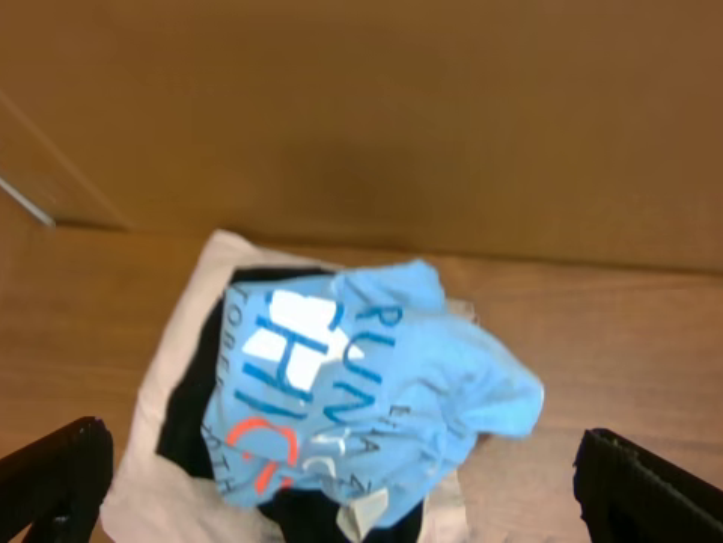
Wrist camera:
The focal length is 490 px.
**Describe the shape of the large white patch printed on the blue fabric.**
Like a chunky cross or plus sign

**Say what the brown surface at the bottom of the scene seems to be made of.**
It seems to be made of wood.

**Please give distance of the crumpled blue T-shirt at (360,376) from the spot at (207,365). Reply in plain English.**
About 5.4 in apart.

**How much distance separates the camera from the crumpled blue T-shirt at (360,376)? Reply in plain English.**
Around 13.1 in.

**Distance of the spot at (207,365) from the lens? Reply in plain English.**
Looks like 15.4 in.

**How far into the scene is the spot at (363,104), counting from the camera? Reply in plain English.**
It's roughly 13.2 in from the lens.

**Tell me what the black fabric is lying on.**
The black fabric is lying on a pale beige cloth.

